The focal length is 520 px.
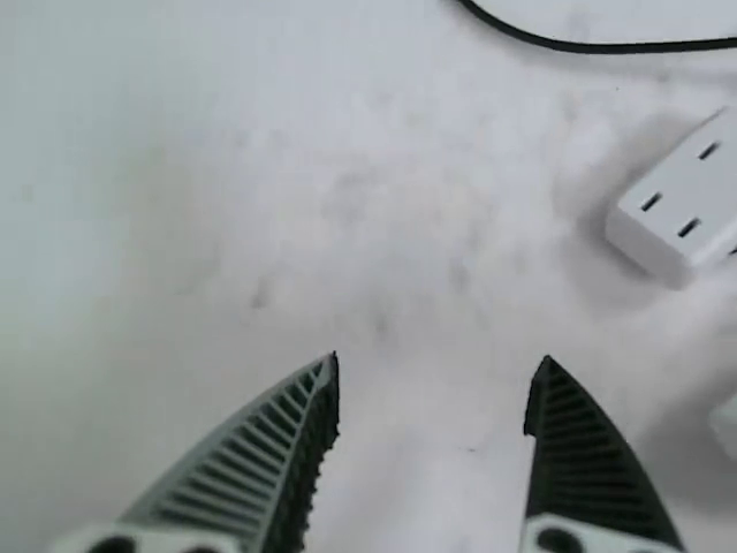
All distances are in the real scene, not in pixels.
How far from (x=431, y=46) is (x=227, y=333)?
109 millimetres

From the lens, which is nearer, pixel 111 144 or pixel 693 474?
pixel 693 474

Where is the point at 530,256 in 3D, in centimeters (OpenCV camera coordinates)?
(5.0, -0.4, 15.1)

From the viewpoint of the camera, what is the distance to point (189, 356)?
0.537 feet

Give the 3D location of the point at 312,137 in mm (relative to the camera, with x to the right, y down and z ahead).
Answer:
(-14, -42, 165)

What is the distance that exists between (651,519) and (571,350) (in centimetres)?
6.7

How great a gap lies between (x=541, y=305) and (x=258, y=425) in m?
0.088

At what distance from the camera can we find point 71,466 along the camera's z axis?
0.166 meters

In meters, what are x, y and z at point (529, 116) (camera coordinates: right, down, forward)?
(0.051, -0.045, 0.155)

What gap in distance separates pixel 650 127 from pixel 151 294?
0.518ft

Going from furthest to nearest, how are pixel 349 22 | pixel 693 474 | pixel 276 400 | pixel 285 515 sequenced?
pixel 349 22 > pixel 693 474 > pixel 276 400 > pixel 285 515

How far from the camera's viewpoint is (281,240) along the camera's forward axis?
0.535 feet

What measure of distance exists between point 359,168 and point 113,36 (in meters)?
0.099

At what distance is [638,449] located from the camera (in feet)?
0.464

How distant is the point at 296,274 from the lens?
0.161 metres

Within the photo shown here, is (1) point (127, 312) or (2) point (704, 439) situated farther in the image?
(1) point (127, 312)

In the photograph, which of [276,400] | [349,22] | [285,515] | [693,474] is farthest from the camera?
[349,22]

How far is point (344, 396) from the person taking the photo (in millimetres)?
154

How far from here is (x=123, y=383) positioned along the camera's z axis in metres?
0.166

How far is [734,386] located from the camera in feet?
0.457

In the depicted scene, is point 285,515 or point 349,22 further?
point 349,22

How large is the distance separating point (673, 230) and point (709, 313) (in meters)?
0.030

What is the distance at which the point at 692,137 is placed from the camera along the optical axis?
13.8 cm
